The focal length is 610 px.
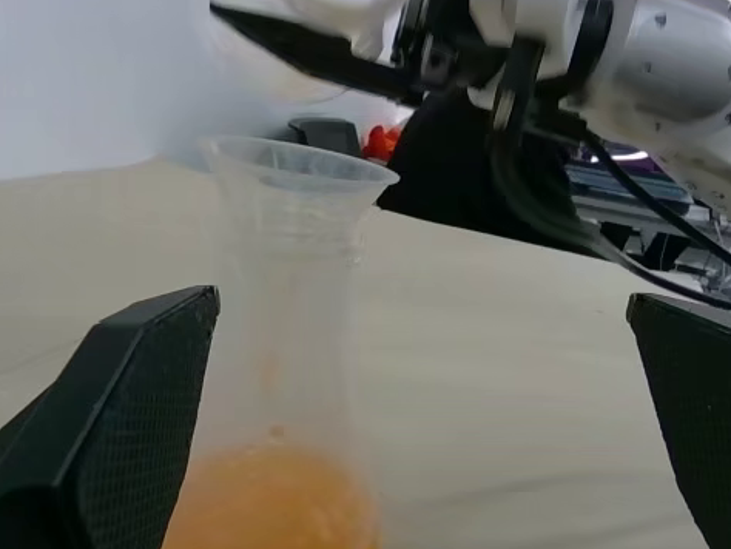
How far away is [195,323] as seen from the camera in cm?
9.1

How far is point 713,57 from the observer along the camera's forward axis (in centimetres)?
22.5

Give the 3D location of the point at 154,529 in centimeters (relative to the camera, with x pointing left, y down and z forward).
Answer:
(2.6, 3.1, 7.4)

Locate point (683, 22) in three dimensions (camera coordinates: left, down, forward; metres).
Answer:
(-0.121, -0.096, 0.224)

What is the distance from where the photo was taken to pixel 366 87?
0.24 meters

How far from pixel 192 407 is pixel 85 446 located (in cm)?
2.8

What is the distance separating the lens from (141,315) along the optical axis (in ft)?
0.26

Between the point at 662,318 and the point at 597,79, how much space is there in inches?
6.85

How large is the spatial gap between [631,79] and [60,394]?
23.2 cm

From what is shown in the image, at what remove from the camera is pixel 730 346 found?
73 mm

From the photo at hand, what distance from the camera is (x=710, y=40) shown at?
0.22m

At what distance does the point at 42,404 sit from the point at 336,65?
19.3 centimetres

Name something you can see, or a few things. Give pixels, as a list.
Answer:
- clear narrow-necked bottle (278,407)

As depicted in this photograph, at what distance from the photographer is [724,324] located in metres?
0.08

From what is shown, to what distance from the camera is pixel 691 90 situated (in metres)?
0.23
